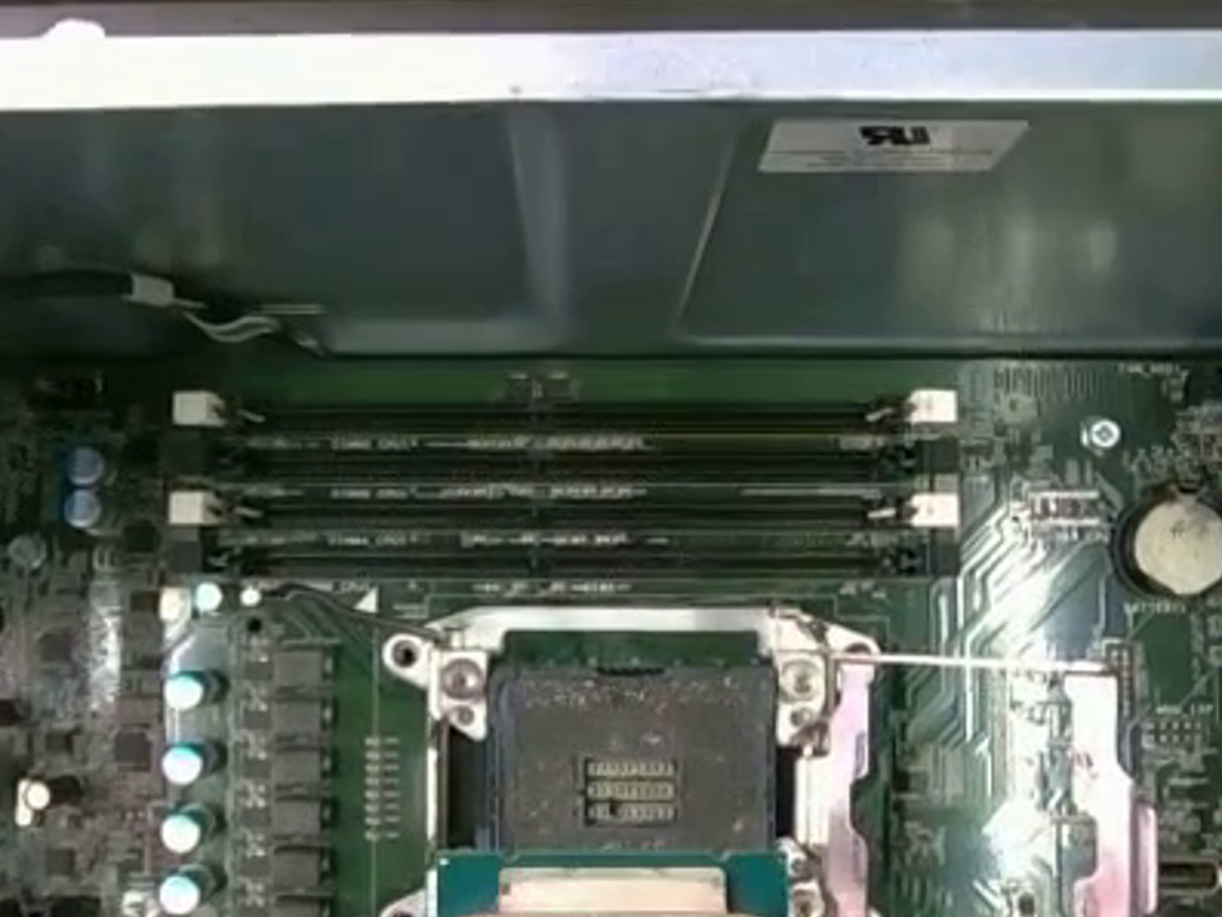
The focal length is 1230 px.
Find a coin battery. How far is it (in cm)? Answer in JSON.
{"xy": [1171, 543], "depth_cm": 24.8}
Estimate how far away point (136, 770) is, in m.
0.26
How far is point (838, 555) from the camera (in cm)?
25.3
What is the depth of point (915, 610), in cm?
25.5
